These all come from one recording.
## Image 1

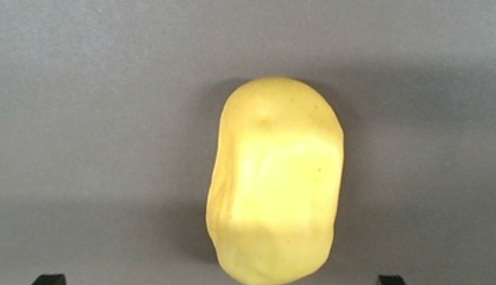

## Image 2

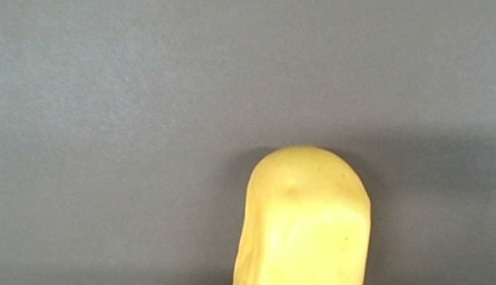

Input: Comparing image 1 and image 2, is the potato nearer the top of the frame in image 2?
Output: No.
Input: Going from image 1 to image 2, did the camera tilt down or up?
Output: Up.
